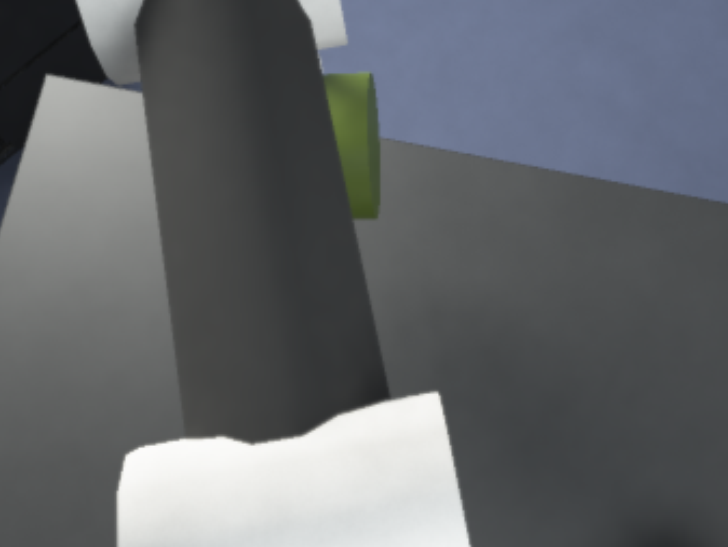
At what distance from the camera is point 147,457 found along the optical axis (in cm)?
38.0

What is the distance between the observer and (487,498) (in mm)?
864

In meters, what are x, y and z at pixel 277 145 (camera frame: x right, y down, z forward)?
(-0.030, -0.045, 0.430)

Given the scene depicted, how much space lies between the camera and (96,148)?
95.2cm

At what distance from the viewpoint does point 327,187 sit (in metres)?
0.434

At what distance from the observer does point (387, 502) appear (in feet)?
1.146

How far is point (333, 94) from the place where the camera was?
0.718 meters

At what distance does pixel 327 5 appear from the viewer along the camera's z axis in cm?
48.6

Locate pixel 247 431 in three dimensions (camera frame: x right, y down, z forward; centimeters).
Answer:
(-3.6, 4.9, 37.8)

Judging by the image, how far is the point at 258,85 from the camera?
17.37 inches

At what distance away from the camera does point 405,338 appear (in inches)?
35.34
